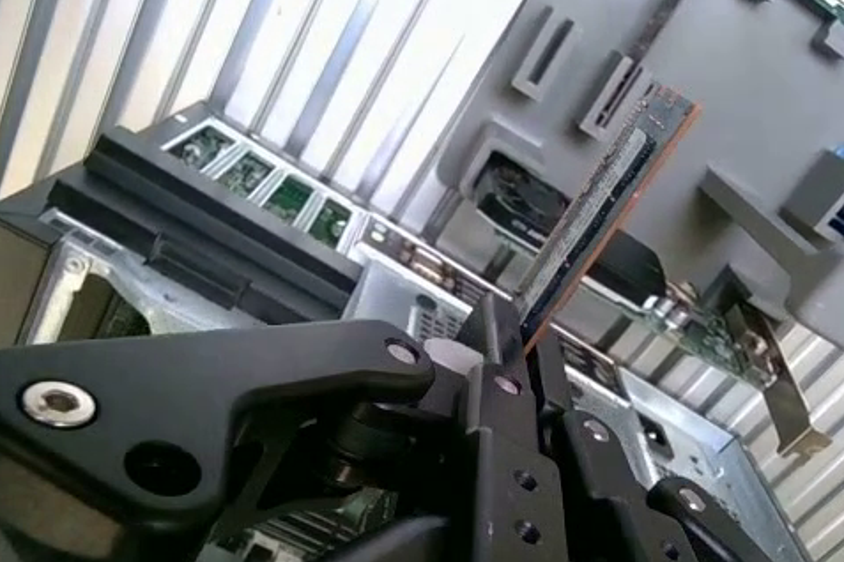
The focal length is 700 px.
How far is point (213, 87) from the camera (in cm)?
32.7
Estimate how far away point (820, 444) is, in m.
0.285
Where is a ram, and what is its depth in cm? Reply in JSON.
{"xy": [595, 211], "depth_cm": 13.4}
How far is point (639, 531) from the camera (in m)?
0.093
